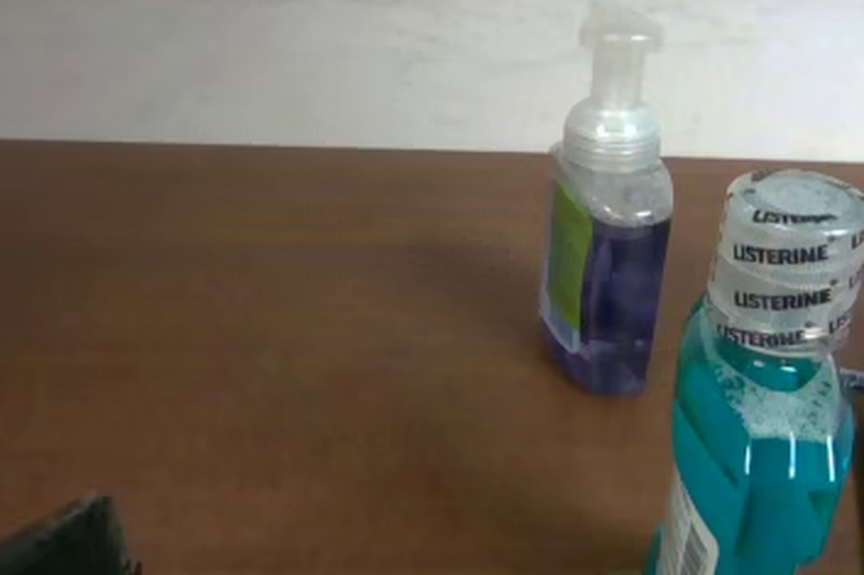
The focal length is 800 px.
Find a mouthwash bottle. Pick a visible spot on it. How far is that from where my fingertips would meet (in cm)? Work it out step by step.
Where the fingertips would meet: at (508, 534), depth ~ 9.5 cm
Mouthwash bottle: at (762, 412), depth ~ 17.4 cm
Ahead = object depth - fingertip depth = 17.4 - 9.5 = 7.9 cm
Right of the fingertips ~ 5.5 cm
Down from the fingertips ~ 0.1 cm
Straight-line distance = sqrt(ahead**2 + right**2 + down**2) = sqrt(7.9**2 + 5.5**2 + 0.1**2) = 9.6 cm
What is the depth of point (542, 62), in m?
0.598
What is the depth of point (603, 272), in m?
0.348
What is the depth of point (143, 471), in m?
0.330
